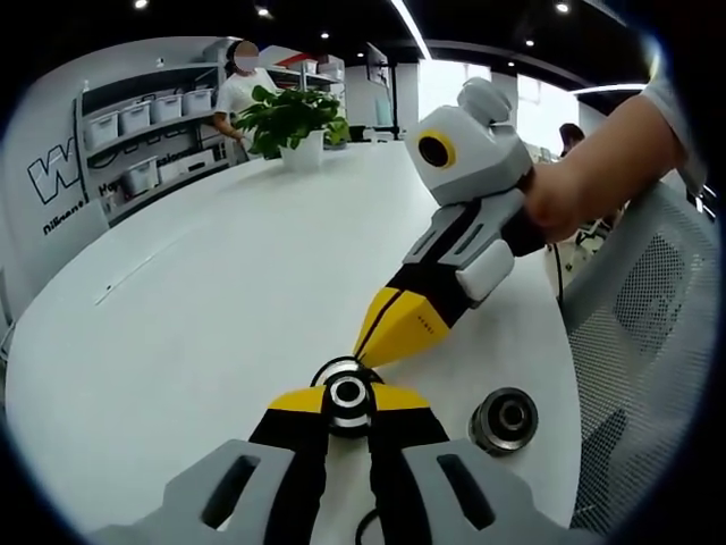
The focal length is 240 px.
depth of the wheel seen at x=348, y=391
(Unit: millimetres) Estimated at 126 mm.
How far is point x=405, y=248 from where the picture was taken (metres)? About 0.281 m from the camera.
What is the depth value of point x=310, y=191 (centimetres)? Roughly 49.1 cm from the viewpoint.
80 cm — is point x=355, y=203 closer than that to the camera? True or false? True
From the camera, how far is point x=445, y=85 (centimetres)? Around 369.5 cm.
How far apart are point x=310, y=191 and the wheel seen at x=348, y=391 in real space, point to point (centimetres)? My estimate is 45.3 cm.
